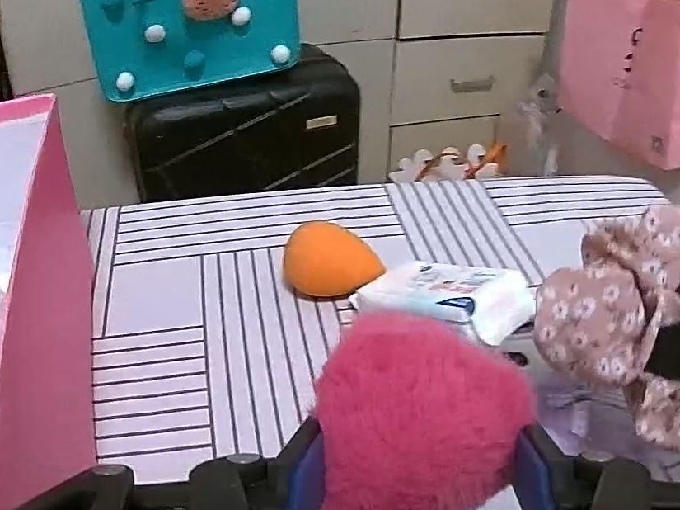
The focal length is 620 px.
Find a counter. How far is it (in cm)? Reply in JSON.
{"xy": [210, 306], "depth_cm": 31.1}
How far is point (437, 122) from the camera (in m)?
1.225
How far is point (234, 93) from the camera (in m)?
0.802
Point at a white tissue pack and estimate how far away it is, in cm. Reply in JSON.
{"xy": [447, 292], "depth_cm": 27.4}
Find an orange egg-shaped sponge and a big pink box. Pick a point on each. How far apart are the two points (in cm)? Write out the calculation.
Orange egg-shaped sponge: pixel (325, 261), depth ≈ 30.4 cm
Big pink box: pixel (48, 306), depth ≈ 20.0 cm
Gap in the image plane ≈ 9.4 cm
Depth gap = 30.4 - 20.0 = 10.4 cm
Distance = √(gap in the image plane² + depth gap²) = √(9.4² + 10.4²) = 14.0 cm
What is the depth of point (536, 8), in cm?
113.1
